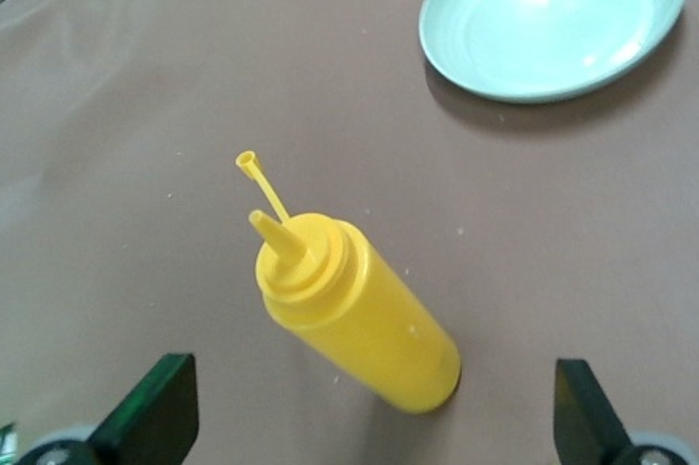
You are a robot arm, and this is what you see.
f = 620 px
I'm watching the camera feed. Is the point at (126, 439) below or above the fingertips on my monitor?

below

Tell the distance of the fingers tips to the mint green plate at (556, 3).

38.3 centimetres

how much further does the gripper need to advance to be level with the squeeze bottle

7.1 centimetres

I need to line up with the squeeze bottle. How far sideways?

1.5 centimetres left

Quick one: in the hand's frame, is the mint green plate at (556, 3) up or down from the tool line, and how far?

13.5 centimetres up

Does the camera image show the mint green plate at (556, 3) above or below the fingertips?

above

